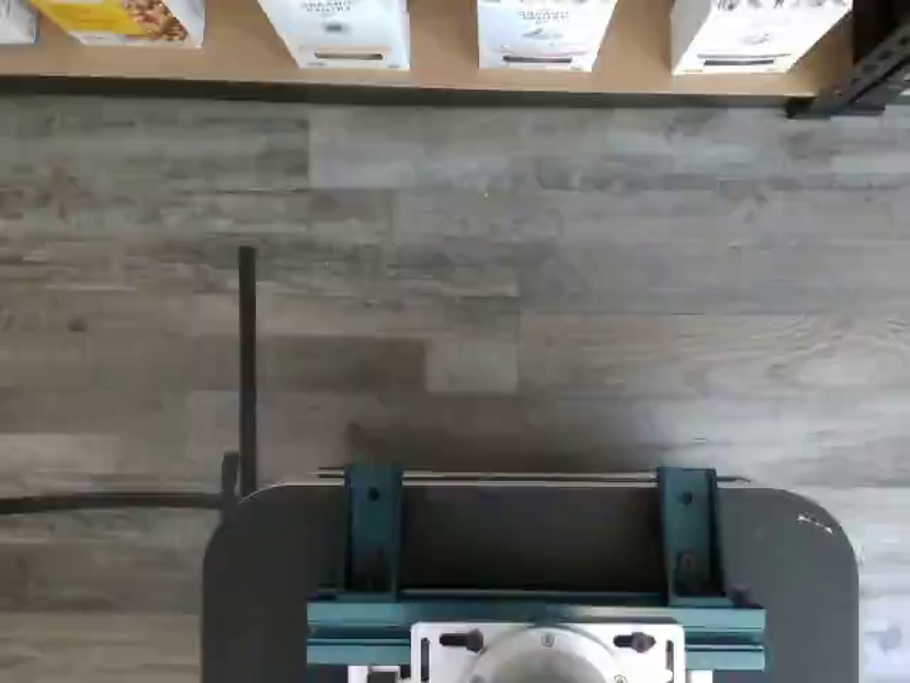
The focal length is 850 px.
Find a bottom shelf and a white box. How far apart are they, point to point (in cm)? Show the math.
Bottom shelf: pixel (441, 71), depth ~ 92.6 cm
White box: pixel (351, 32), depth ~ 82.2 cm
Offset across the image ~ 8.2 cm
Depth offset = 92.6 - 82.2 = 10.4 cm
Total distance = sqrt(offset across the image**2 + depth offset**2) = sqrt(8.2**2 + 10.4**2) = 13.2 cm
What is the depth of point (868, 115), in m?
0.990
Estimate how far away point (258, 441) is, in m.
0.998
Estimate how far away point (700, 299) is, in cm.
98.8
